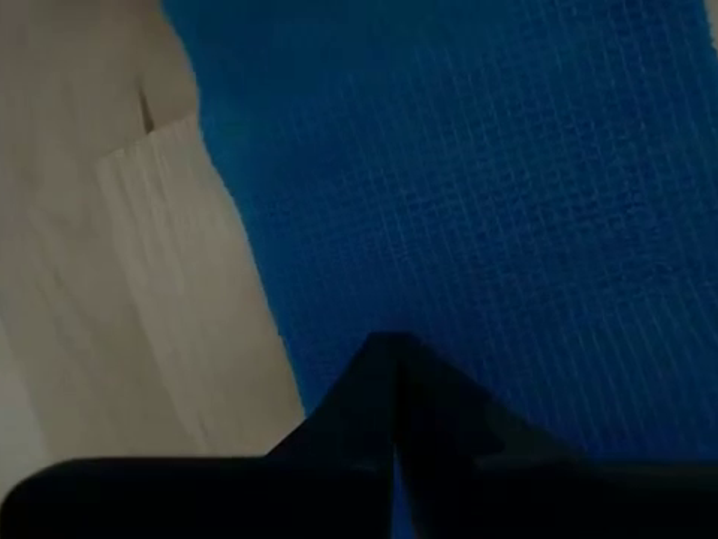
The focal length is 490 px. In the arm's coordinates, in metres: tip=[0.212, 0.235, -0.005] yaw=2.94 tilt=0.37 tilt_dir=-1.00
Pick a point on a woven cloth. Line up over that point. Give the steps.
Woven cloth: at (504, 195)
Spot straight below the gripper: (393, 355)
Error right in the image ≈ 0.023 m
Error up in the image ≈ 0.034 m
Image right, in the arm's axes = (cos(yaw), sin(yaw)) = (cos(2.94), sin(2.94)) = (-0.980, 0.200)
Image up, in the arm's axes = (-sin(yaw), cos(yaw)) = (-0.200, -0.980)
Move = error right × image right + error up × image up = 0.023 × (-0.980, 0.200) + 0.034 × (-0.200, -0.980) = (-0.029, -0.029) m
New position = tip + move = (0.212, 0.235) + (-0.029, -0.029) = (0.183, 0.206) m
Length of the move = √((-0.029)² + (-0.029)²) = 0.041 m
Already lined up (within 0.02 m)? 0.041 ≥ 0.02, so no
